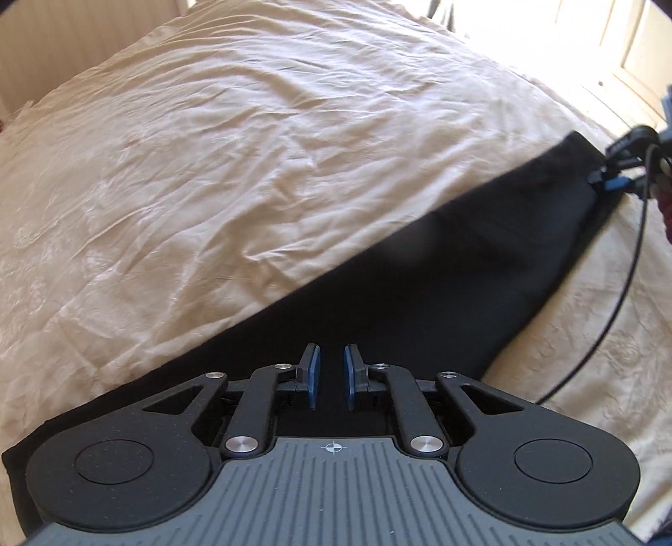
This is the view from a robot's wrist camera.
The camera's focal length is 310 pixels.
Is the distance from the camera to the surface at x=254, y=434 greater than the distance to the surface at x=479, y=255? Reply YES or NO.
NO
how far away is the surface at x=98, y=321 from the camera in this shot
Roughly 22.0 cm
Which sits closer to the camera, the surface at x=372, y=479 or the surface at x=229, y=55, in this frame?
The surface at x=372, y=479
Let me know the depth of the surface at x=450, y=394.
Roughly 8.0 cm
What's the distance from my viewpoint to the surface at x=330, y=200?
Roughly 26.8 cm
